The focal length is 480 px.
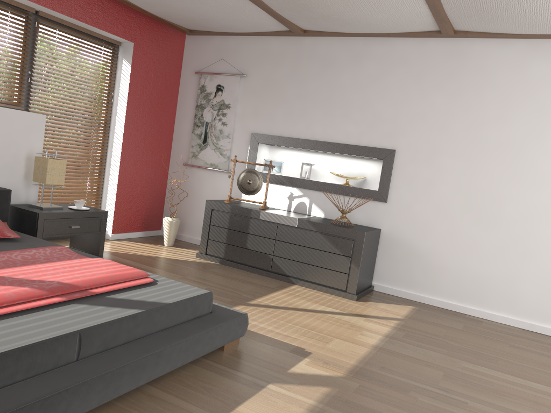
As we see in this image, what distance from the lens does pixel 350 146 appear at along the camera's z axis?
4724 mm

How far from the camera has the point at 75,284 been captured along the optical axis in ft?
7.62

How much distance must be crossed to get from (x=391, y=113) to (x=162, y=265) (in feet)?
8.49

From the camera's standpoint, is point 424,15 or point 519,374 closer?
point 519,374

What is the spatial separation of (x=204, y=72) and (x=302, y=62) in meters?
1.23

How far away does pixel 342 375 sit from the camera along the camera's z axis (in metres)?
2.58

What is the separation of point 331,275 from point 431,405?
193 centimetres

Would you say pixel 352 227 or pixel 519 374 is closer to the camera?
pixel 519 374

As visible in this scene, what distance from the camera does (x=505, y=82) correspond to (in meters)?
4.10

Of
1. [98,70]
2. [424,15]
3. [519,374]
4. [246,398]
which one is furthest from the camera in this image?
[98,70]

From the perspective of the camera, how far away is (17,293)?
207 cm

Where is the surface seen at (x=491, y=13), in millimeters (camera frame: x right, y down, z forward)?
(1512, -1354, 3349)

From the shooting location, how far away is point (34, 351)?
1721mm

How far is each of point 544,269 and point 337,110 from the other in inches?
92.7

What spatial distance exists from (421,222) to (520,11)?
6.35 feet

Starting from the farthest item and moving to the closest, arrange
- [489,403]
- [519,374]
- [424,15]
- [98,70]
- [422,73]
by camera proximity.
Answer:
[98,70] → [422,73] → [424,15] → [519,374] → [489,403]

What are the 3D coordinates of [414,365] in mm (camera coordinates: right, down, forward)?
(832, 958, 2865)

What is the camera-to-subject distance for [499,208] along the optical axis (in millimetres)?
4129

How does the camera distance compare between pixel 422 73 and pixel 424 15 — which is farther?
pixel 422 73

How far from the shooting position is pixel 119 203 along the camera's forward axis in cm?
520

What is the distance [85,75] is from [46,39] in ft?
1.69

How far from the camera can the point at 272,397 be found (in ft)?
7.31

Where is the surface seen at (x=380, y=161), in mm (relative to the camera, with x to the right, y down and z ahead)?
(1071, -463, 4858)
